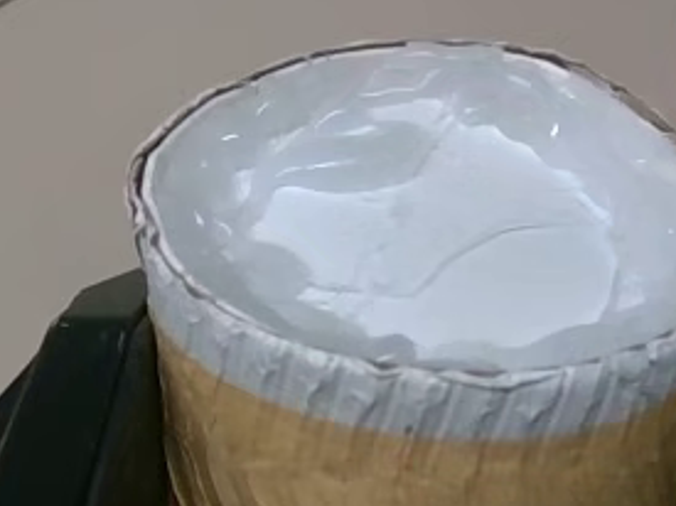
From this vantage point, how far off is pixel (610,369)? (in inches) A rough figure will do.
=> 3 in
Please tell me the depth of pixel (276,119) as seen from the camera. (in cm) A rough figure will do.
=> 10 cm
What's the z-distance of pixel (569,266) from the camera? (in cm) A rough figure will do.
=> 8 cm
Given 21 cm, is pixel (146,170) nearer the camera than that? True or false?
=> True
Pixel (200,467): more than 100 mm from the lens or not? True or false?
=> False
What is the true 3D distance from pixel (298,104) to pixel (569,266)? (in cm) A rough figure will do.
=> 3 cm
